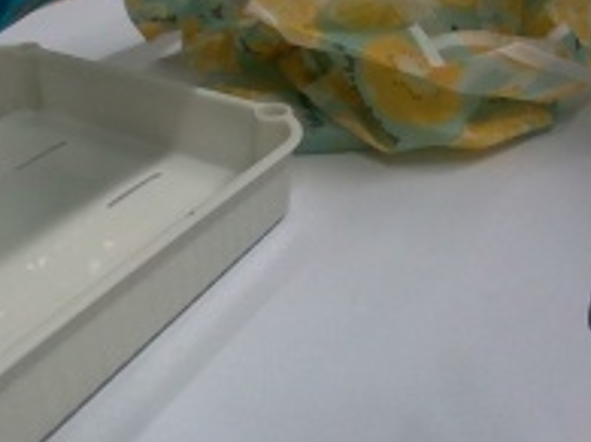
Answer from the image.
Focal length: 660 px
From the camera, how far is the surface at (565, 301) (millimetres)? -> approximately 250 millimetres
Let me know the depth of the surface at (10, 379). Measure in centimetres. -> approximately 16.6 centimetres
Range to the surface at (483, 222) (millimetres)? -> approximately 289 millimetres
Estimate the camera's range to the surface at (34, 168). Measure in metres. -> approximately 0.313 metres
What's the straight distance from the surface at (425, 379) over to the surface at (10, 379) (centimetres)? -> approximately 12.5 centimetres
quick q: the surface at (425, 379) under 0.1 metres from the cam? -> no
